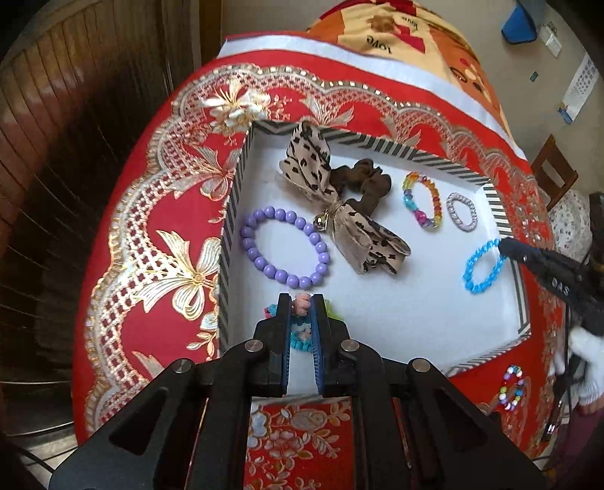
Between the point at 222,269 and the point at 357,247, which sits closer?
the point at 222,269

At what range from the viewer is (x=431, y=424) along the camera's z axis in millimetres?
41

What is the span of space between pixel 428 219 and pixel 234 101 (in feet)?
0.88

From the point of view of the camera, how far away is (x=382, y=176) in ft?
0.70

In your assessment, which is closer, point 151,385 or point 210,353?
point 151,385

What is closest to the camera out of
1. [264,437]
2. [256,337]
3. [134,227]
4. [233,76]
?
[256,337]

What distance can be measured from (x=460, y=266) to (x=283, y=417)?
0.753ft

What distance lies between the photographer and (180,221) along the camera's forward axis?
18.2 centimetres

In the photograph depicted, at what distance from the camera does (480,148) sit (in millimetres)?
303

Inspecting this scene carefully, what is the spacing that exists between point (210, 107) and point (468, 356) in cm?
41.3

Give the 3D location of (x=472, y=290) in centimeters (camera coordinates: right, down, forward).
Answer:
(19.4, 4.9, 20.3)

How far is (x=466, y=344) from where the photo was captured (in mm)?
180

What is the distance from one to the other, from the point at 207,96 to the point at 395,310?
32.8cm

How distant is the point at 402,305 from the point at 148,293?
0.696ft

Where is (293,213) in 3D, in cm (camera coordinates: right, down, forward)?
(-0.5, -2.8, 18.9)

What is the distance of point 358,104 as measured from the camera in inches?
10.31

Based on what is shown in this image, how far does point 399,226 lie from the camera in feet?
0.71

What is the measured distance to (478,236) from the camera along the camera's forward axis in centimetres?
23.8

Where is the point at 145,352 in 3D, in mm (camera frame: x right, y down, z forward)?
(-117, 80, 136)

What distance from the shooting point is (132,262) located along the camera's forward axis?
160 millimetres

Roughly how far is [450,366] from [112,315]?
0.30 meters

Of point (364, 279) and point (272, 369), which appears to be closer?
point (272, 369)

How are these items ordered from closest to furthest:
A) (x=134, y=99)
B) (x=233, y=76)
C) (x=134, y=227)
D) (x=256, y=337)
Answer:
(x=256, y=337), (x=134, y=227), (x=233, y=76), (x=134, y=99)
